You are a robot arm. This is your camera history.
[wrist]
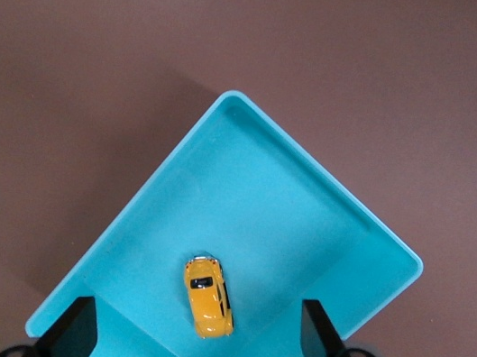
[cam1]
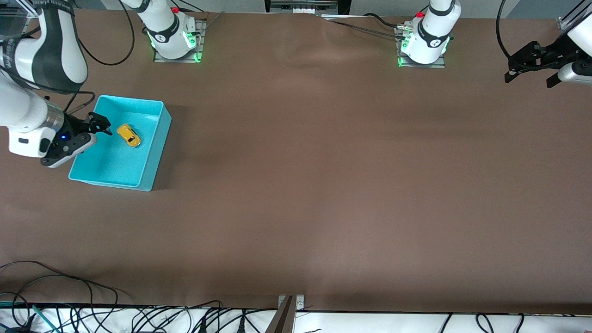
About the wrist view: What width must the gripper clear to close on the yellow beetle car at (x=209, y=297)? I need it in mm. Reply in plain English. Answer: A grasp on the yellow beetle car at (x=209, y=297) requires a jaw opening of about 43 millimeters.
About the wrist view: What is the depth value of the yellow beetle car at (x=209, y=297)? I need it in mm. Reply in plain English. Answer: Relative to the camera, the yellow beetle car at (x=209, y=297) sits at a depth of 392 millimeters.
